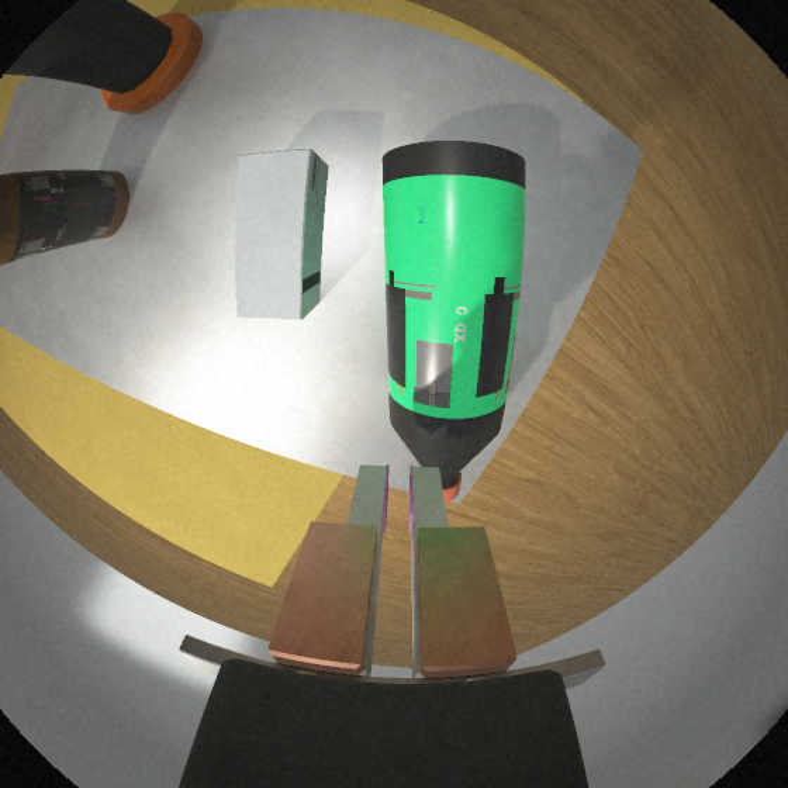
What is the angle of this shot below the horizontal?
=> 61°
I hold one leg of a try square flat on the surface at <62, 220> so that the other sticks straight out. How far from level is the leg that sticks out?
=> 0°
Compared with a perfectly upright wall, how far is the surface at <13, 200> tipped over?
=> 0°
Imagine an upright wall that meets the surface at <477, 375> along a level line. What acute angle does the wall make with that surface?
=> 78°
